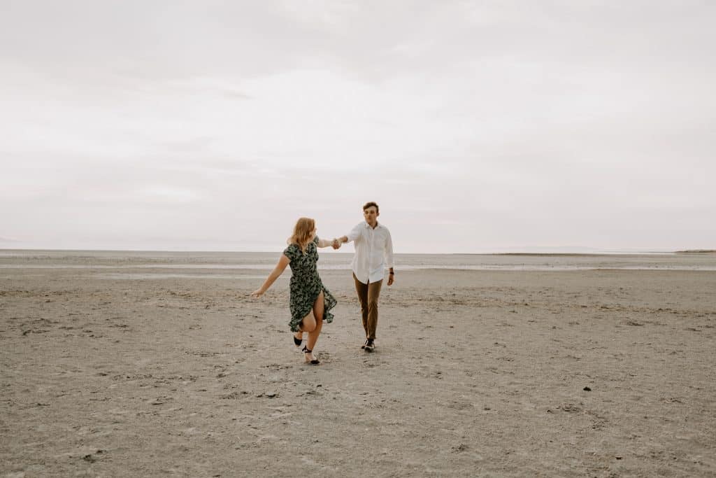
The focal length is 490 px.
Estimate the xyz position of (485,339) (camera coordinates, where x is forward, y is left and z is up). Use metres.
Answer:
(9.61, -2.49, -1.95)

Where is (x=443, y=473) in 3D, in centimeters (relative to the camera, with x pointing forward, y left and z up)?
(393, -68, -187)

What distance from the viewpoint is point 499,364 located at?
7.52 m

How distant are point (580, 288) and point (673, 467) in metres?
17.3

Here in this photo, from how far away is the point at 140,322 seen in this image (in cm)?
1098

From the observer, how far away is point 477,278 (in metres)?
25.3

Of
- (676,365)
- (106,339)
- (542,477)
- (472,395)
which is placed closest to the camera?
(542,477)

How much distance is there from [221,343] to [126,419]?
3971mm

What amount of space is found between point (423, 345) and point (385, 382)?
2.59 metres

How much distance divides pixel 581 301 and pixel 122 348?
13.5m

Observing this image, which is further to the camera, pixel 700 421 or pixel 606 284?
pixel 606 284

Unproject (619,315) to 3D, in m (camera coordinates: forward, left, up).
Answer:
(12.94, -6.86, -2.00)

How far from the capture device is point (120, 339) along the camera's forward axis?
9.11 metres

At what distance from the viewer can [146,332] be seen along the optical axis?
9.91 metres

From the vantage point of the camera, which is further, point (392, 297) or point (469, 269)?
point (469, 269)

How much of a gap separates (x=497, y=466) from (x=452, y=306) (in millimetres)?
10725

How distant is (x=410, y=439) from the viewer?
465cm

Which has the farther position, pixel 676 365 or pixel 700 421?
pixel 676 365

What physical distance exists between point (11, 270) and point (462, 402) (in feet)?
92.4

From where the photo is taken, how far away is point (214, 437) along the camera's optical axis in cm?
465

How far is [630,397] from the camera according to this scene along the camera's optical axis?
5.93 metres

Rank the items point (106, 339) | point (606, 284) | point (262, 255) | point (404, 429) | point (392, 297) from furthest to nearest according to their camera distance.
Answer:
1. point (262, 255)
2. point (606, 284)
3. point (392, 297)
4. point (106, 339)
5. point (404, 429)

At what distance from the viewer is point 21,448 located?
429 centimetres
